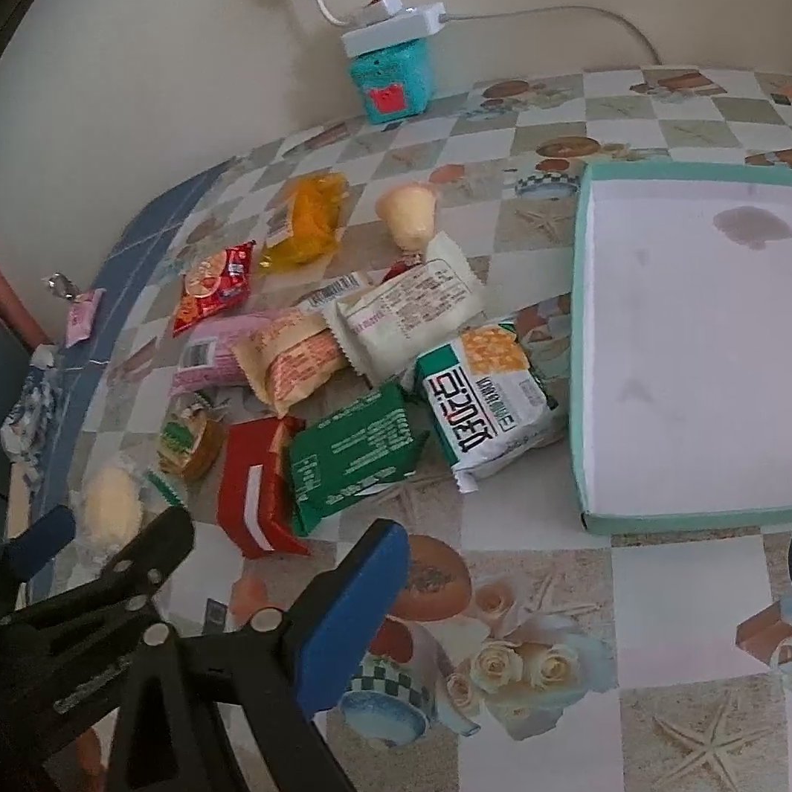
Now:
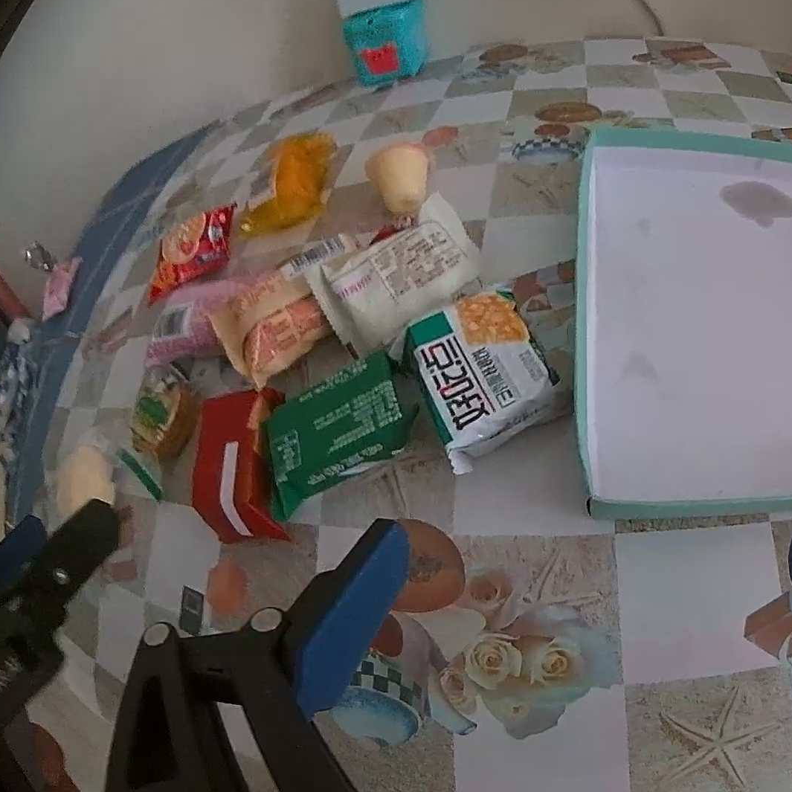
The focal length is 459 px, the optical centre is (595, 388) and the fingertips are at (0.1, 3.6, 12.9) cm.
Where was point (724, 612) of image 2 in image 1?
[715, 621]
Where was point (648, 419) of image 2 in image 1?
[642, 440]
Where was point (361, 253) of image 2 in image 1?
[373, 290]
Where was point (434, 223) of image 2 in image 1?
[440, 261]
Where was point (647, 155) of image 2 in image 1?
[643, 186]
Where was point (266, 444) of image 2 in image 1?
[288, 467]
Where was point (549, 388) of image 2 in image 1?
[548, 413]
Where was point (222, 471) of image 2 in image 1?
[246, 491]
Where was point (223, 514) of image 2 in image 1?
[247, 531]
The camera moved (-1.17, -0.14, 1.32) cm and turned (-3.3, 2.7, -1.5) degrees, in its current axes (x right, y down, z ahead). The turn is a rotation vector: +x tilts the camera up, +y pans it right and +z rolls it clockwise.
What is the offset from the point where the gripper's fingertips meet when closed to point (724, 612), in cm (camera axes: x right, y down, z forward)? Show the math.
Same point in image 1: (715, 621)
Lens distortion: large, but it has little effect on this depth
With the camera's turn undone = (715, 621) rotated by (3.3, -2.7, 1.5) degrees = (684, 589)
Parallax in x = 684 - 724 = -40 px
Pixels from centre = 684 - 595 = 89 px
Depth = (focal length · move right - pixels from centre · move ahead) / parallax = (459 · (-1.17) - 89 · 1.32) / (-40) = (-537.03 - 117.48) / (-40) = -654.51 / (-40) = 16.4 cm
Right of the camera ≈ 5.2 cm
Down from the camera ≈ 9.0 cm
Offset = (right, down, depth) - fingertips = (5.2, 9.0, 16.4) - (0.1, 3.6, 12.9) = (5.1, 5.4, 3.5) cm
Between the fingers? no
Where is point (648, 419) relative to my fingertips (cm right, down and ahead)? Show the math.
Same point in image 1: (642, 440)
Lens distortion: small
With the camera's turn undone = (642, 440) rotated by (3.3, -2.7, 1.5) degrees = (619, 414)
Parallax in x = 619 - 648 = -29 px
Pixels from centre = 619 - 595 = 24 px
Depth = (focal length · move right - pixels from centre · move ahead) / parallax = (459 · (-1.17) - 24 · 1.32) / (-29) = (-537.03 - 31.68) / (-29) = -568.71 / (-29) = 19.6 cm
Right of the camera = (x - centre x) · depth / focal length = (648 - 595) · 19.6 / 459 = 2.3 cm
Down from the camera = (y - centre y) · depth / focal length = (419 - 388) · 19.6 / 459 = 1.3 cm
Offset = (right, down, depth) - fingertips = (2.3, 1.3, 19.6) - (0.1, 3.6, 12.9) = (2.2, -2.3, 6.7) cm
Between the fingers? no
